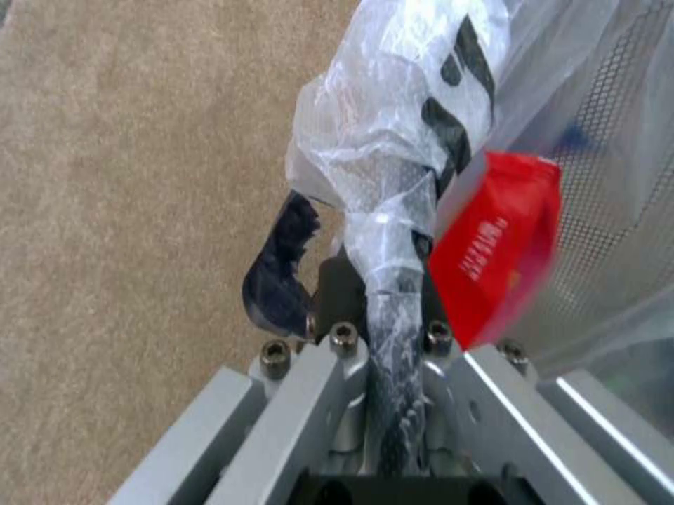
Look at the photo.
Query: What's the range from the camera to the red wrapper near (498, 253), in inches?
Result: Maybe 6.5in.
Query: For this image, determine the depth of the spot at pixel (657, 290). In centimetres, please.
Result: 18.4cm.
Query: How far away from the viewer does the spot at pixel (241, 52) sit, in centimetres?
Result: The spot at pixel (241, 52) sits about 47.6cm away.
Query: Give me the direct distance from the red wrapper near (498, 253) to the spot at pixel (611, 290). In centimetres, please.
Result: Looks like 9.2cm.
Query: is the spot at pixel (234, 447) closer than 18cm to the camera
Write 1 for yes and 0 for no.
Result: 1
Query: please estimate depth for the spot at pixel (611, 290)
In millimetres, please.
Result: Its depth is about 200mm.
